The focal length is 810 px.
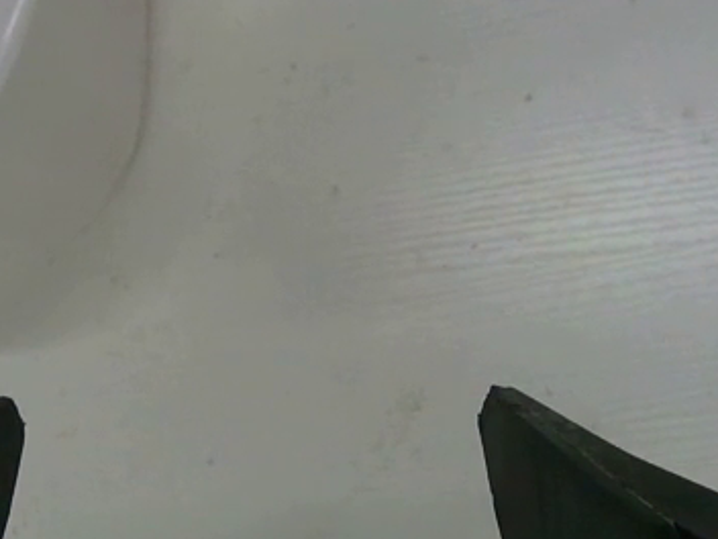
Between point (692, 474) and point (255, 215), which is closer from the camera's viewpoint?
point (692, 474)

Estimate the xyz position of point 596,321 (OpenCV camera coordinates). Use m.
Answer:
(0.092, 0.021, 0.326)

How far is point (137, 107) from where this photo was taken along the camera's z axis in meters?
0.36

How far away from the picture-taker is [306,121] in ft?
1.17

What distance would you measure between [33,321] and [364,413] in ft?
0.54

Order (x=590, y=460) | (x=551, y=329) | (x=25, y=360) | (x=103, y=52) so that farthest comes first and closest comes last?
(x=25, y=360)
(x=551, y=329)
(x=103, y=52)
(x=590, y=460)

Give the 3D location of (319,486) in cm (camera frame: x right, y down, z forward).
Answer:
(-1.7, 9.2, 33.7)

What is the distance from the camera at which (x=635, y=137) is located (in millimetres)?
333

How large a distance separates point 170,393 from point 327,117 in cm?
14.0

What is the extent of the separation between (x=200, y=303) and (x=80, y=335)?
62 mm

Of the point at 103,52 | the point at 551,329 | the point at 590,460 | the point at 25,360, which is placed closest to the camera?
the point at 590,460

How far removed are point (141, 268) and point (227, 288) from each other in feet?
0.14

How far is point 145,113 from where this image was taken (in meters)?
0.37

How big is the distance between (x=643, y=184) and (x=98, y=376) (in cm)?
24.7

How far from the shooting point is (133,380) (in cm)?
35.7

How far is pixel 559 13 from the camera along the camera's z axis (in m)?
0.34

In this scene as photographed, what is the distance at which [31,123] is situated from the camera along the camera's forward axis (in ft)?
0.84

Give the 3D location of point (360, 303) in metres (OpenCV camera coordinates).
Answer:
(0.000, 0.014, 0.342)

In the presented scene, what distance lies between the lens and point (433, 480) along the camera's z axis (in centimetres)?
33.0

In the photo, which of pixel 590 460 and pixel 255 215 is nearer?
pixel 590 460

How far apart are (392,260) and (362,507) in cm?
10.4

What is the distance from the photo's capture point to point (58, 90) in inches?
10.35

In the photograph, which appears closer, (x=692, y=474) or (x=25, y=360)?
(x=692, y=474)
